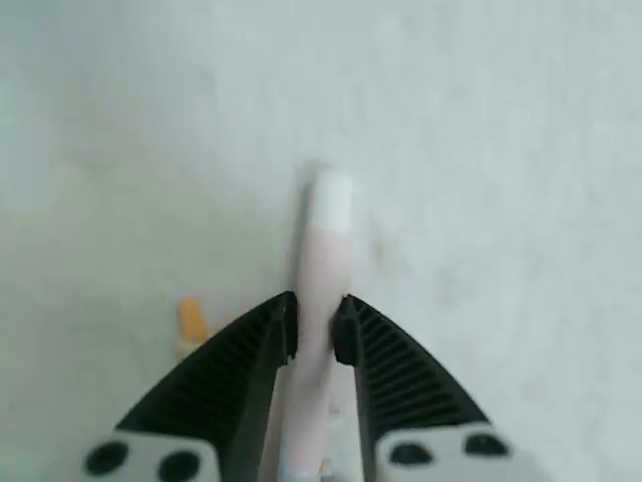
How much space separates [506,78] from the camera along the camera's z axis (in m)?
0.128

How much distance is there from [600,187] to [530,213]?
21 millimetres

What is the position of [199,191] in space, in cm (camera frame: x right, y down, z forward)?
(-4.0, -1.5, 13.5)

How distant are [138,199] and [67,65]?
0.043 metres

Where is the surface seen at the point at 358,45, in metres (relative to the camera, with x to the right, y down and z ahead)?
(0.007, -0.055, 0.128)

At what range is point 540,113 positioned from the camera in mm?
129

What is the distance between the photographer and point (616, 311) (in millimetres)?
135

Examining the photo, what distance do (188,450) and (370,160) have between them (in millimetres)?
89

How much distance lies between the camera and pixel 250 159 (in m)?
0.134

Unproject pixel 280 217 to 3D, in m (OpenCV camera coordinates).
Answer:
(-0.016, -0.007, 0.135)

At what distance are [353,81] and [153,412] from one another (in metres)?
0.098

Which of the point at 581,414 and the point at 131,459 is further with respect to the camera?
the point at 581,414

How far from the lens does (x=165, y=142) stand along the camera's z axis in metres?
0.134

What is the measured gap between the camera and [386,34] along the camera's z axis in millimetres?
128

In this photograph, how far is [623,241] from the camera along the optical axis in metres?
0.133

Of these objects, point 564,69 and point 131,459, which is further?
point 564,69

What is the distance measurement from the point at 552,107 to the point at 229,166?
94 millimetres

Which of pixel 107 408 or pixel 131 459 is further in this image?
pixel 107 408

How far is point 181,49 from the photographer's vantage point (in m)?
0.130

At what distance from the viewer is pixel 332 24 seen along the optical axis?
0.128m

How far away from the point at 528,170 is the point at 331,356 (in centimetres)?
7.9
